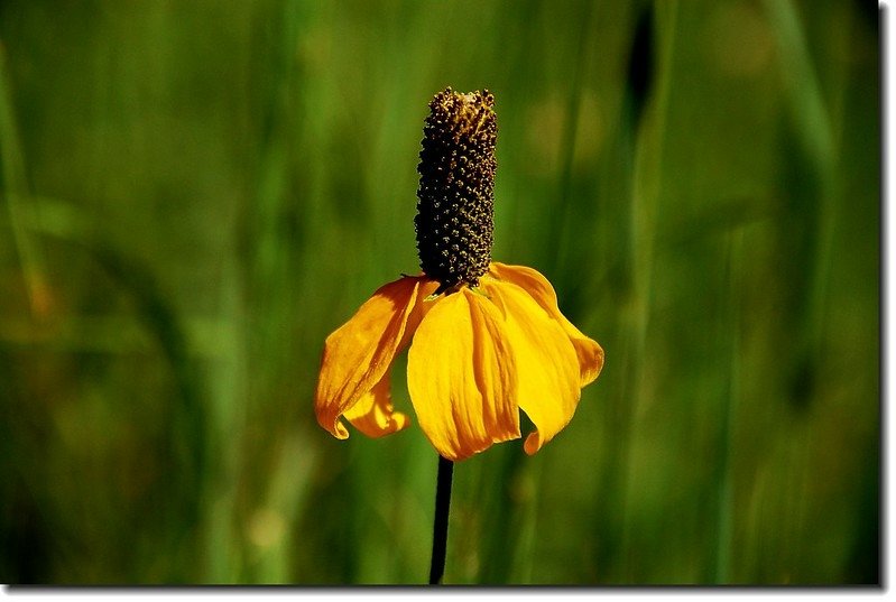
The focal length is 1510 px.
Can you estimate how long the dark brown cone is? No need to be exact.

31 mm.

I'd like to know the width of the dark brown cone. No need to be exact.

11 mm.

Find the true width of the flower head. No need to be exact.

41 mm.

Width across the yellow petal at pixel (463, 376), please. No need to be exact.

17 mm.

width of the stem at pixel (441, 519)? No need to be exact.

2 mm.

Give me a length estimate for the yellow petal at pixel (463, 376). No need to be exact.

25 mm.

